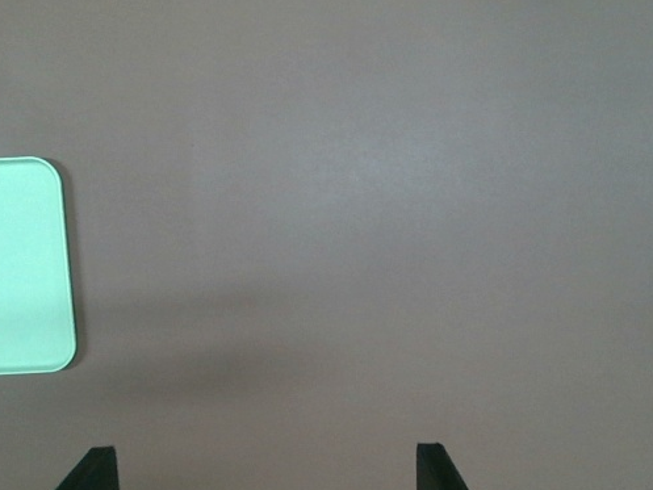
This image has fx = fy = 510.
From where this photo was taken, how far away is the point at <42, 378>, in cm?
The depth is 61.8 cm.
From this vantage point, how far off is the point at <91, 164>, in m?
Estimated at 0.610 m.
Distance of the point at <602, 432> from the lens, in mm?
Its depth is about 666 mm.
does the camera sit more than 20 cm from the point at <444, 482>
no
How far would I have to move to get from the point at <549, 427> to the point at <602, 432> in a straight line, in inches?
~2.8 in
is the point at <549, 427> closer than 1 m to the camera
yes
